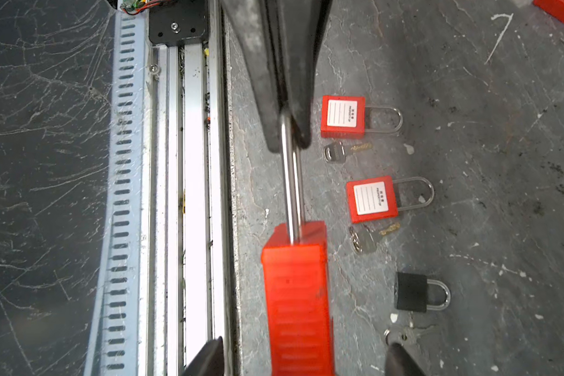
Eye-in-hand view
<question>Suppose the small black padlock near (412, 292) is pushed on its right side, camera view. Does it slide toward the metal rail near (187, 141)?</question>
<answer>yes</answer>
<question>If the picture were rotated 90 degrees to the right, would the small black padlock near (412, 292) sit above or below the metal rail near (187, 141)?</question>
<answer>below</answer>
